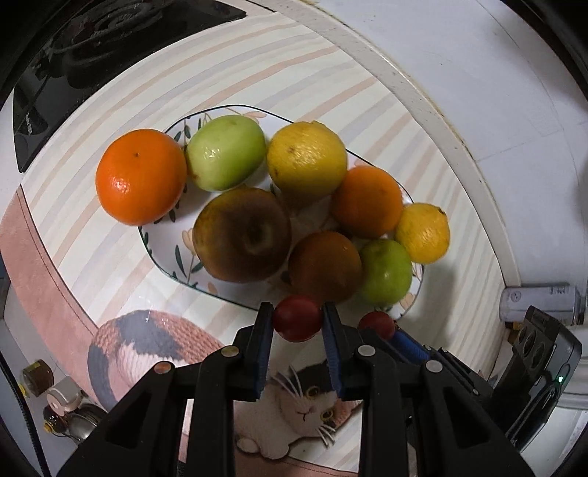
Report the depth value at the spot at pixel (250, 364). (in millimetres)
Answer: 72mm
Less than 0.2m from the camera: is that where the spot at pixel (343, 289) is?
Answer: yes
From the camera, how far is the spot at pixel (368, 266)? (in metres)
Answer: 0.168m
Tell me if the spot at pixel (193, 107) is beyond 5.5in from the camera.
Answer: yes
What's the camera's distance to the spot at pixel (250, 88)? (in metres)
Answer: 0.198m
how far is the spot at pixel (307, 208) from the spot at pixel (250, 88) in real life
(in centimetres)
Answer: 15.3cm
